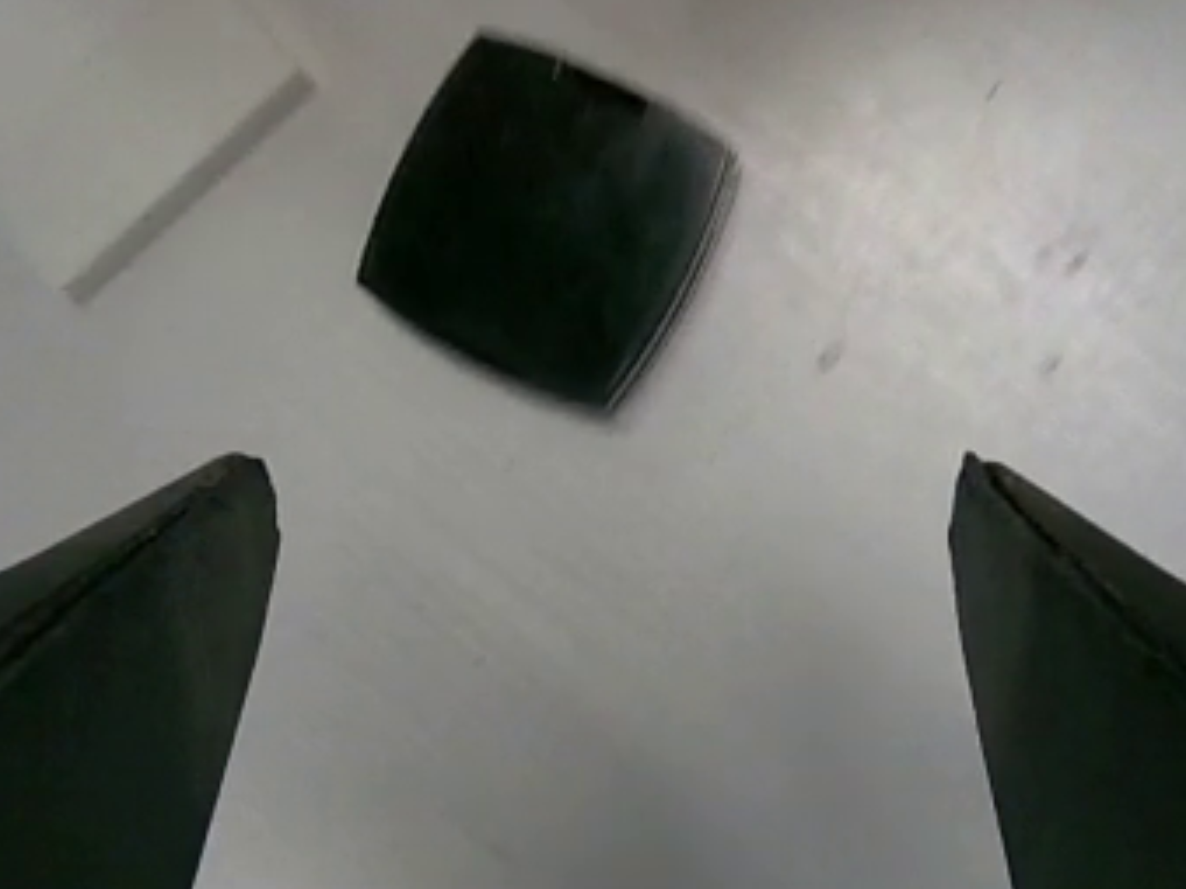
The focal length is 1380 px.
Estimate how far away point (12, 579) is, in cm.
10.6
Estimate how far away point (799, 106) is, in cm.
30.3
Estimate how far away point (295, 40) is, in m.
0.321
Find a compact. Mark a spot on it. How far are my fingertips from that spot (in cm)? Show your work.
Where the fingertips would meet: at (610, 492), depth ≈ 14.9 cm
Compact: at (551, 218), depth ≈ 29.0 cm
Forward = object depth - fingertip depth = 29.0 - 14.9 = 14.1 cm
Right of the fingertips ≈ -1.9 cm
Down from the fingertips ≈ -4.2 cm
Distance = √(forward² + right² + down²) = √(14.1² + (-1.9)² + (-4.2)²) = 14.8 cm
